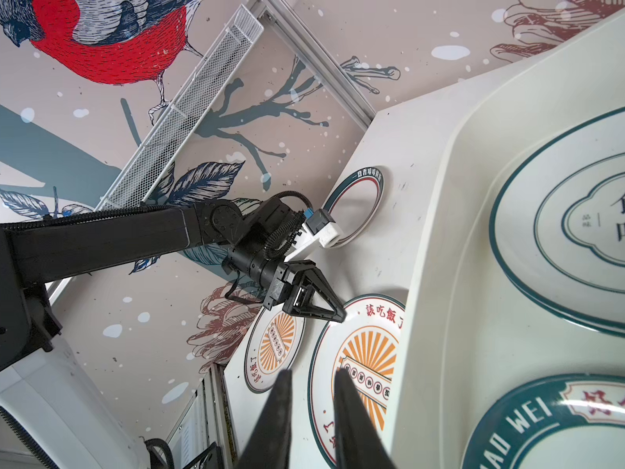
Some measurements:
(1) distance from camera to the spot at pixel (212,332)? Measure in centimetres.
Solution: 65.8 cm
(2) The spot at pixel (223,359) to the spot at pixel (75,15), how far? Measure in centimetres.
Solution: 72.9 cm
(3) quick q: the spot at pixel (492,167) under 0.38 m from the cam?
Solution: Yep
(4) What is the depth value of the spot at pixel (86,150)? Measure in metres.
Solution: 0.502 m
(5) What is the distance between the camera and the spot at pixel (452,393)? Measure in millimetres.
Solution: 209 mm
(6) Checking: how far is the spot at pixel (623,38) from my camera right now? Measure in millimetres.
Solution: 207 mm
